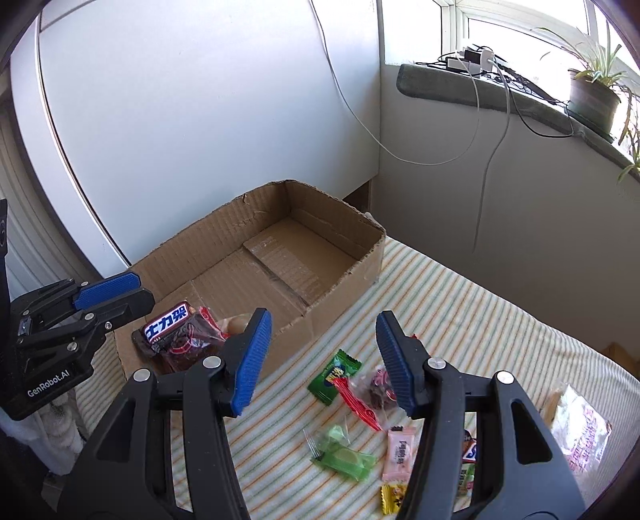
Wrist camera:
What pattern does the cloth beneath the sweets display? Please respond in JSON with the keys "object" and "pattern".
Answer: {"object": "cloth", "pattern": "striped"}
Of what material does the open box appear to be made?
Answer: The open box appears to be made of brown cardboard.
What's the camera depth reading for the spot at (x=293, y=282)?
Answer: 25.4 cm.
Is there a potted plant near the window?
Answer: Yes, a potted plant stands on the ledge by the window.
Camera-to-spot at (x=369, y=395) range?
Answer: 16.2 cm.
